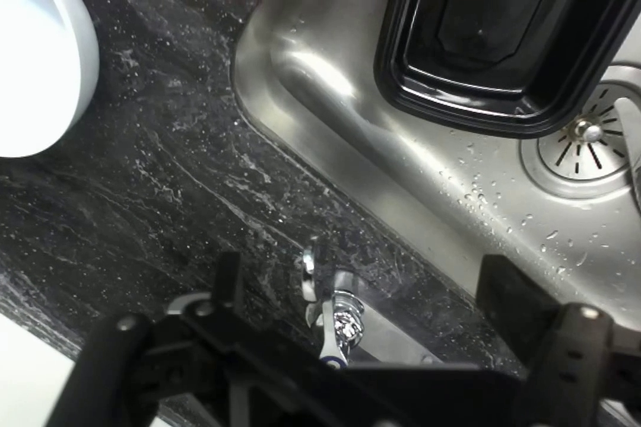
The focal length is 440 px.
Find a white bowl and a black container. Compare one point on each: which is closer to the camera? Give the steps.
White bowl: at (2, 54), depth ≈ 21.6 cm
Black container: at (492, 64), depth ≈ 34.4 cm
Comparison: 21.6 < 34.4
Closer: white bowl
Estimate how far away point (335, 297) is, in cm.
27.9
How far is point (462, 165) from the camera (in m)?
0.388
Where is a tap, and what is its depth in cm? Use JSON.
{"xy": [637, 134], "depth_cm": 35.6}
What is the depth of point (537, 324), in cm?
12.7
